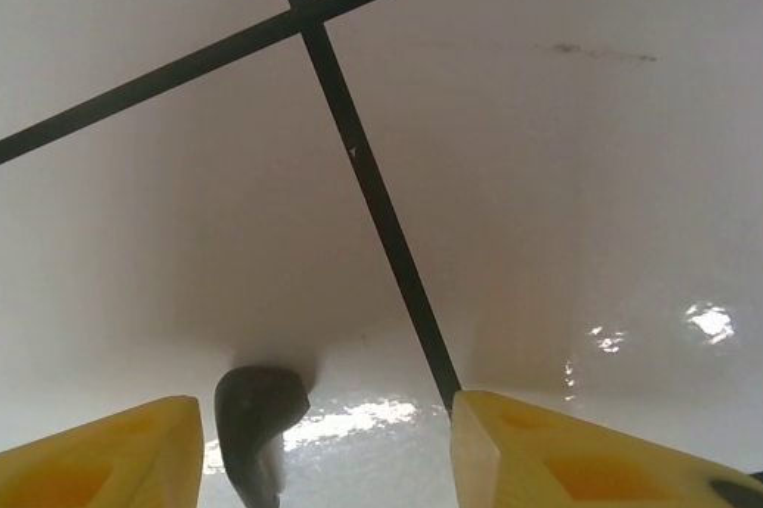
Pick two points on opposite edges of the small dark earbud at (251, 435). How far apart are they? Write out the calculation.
Actual size: about 2.3 cm
Edge pixels: (235, 489), (273, 364)
Apparent size = sqrt((273 - 235)^2 + (489 - 364)^2) = 131 px
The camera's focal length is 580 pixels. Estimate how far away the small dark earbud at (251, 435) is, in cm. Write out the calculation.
Depth = focal length * actual size / apparent size = 580 * 2.3 / 131 = 10.2 cm
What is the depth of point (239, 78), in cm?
9.7
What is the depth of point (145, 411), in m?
0.08
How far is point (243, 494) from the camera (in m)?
0.10
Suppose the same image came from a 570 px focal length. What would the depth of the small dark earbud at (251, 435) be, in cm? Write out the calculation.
Depth = focal length * actual size / apparent size = 570 * 2.3 / 131 = 10.0 cm
